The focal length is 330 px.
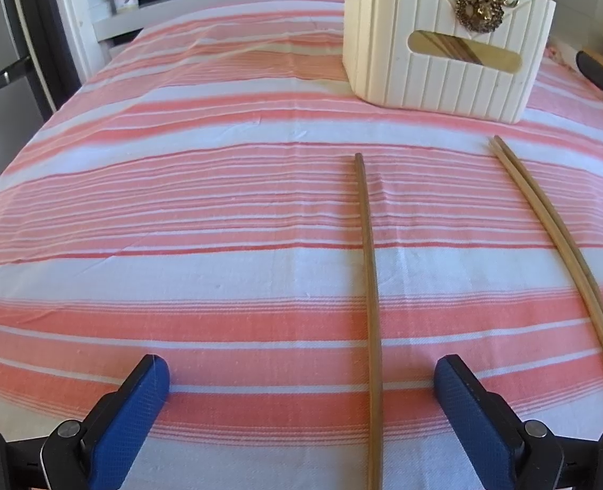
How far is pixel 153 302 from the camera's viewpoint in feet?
0.414

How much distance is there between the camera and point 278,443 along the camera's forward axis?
9.2 cm

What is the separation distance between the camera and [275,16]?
461 mm

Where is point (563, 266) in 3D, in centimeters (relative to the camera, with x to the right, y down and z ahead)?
(14.1, 0.9, 13.5)

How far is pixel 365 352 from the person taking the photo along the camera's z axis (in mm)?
113

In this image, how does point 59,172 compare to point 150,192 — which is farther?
point 59,172

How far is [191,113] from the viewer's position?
0.227m

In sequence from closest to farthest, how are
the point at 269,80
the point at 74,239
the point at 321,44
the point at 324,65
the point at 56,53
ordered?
the point at 74,239 → the point at 269,80 → the point at 324,65 → the point at 321,44 → the point at 56,53

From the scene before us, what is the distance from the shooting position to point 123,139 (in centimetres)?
21.2

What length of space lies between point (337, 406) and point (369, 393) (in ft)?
0.040

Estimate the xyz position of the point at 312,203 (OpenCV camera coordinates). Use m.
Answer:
(0.005, -0.020, 0.161)

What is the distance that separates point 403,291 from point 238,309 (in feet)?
0.219

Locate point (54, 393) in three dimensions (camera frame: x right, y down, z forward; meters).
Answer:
(-0.103, 0.060, 0.097)

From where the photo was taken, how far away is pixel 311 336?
0.384 ft

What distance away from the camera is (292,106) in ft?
0.747

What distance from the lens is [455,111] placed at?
0.748 ft

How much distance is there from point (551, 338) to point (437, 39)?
202mm

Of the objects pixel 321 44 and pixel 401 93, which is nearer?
pixel 401 93

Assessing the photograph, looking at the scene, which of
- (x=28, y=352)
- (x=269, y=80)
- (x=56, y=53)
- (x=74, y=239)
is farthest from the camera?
(x=56, y=53)

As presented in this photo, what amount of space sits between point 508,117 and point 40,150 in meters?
0.423

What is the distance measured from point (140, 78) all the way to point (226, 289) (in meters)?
0.311

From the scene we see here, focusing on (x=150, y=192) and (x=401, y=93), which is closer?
(x=150, y=192)

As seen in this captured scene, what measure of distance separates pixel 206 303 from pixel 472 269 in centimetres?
11.7
